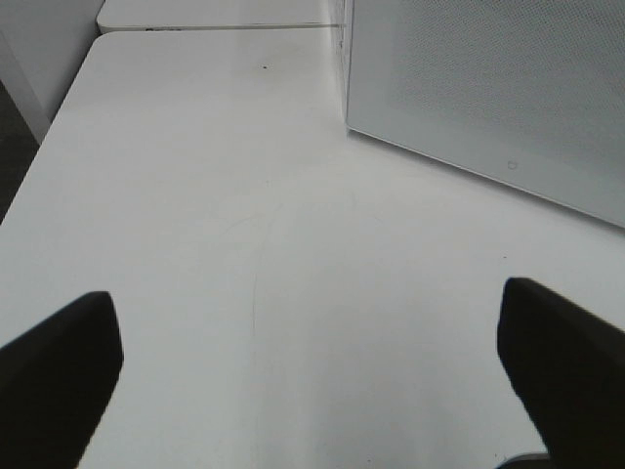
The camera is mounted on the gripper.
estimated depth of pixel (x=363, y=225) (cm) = 46.3
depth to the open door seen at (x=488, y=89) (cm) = 41.1
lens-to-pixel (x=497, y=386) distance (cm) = 36.1
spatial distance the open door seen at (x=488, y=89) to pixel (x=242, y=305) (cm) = 27.7
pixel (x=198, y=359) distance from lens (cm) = 37.7
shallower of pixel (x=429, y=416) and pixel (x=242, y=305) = pixel (x=429, y=416)
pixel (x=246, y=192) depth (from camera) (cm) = 49.2
